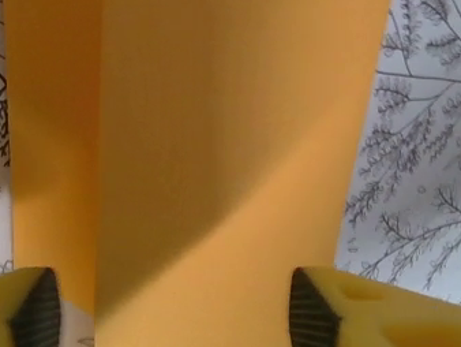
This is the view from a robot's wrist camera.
Q: Which way is the orange sheet seen at x=242, y=14 from the gripper, left or right? Reply in plain English.
A: Pretty sure it's right.
Q: Along the gripper's pointing direction, would the orange sheet seen at x=242, y=14 lie beyond a 11 cm advance?
A: No
